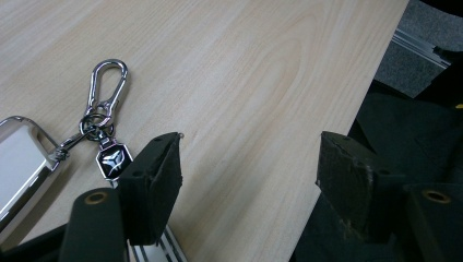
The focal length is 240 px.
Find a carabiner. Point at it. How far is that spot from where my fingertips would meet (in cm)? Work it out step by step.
Where the fingertips would meet: pixel (251, 146), depth ≈ 11.4 cm
Carabiner: pixel (106, 106), depth ≈ 13.5 cm
Ahead = object depth − fingertip depth = 13.5 − 11.4 = 2.1 cm
Right of the fingertips ≈ -8.1 cm
Down from the fingertips ≈ -2.2 cm
Straight-line distance = √(ahead² + right² + down²) = √(2.1² + (-8.1)² + (-2.2)²) = 8.7 cm
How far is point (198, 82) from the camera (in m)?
0.15
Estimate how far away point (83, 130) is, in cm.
12.7
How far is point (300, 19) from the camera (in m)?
0.18
